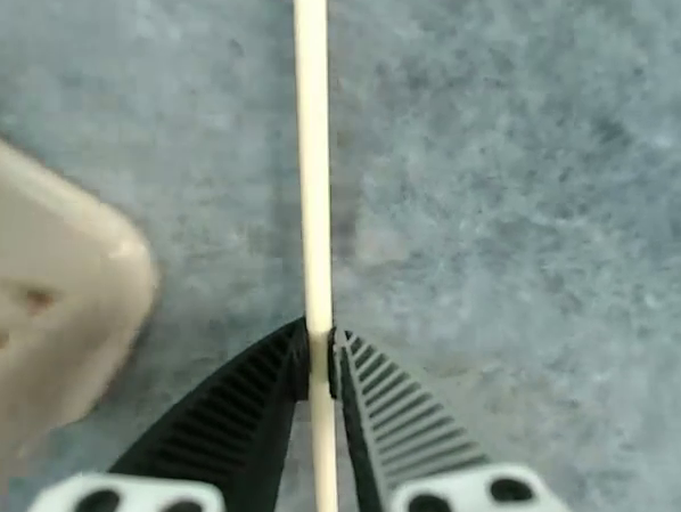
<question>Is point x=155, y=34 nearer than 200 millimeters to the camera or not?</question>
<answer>Yes.</answer>
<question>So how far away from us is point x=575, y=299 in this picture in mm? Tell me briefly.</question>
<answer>The depth is 122 millimeters.</answer>
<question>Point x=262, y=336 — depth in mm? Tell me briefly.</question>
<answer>Around 131 millimeters.</answer>
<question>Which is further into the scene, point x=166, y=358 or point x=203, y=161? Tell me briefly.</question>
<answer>I'd go with point x=166, y=358.</answer>
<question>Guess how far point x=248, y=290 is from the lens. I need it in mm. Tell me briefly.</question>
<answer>Roughly 127 millimeters from the viewpoint.</answer>
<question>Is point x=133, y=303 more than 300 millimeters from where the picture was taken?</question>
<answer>No.</answer>
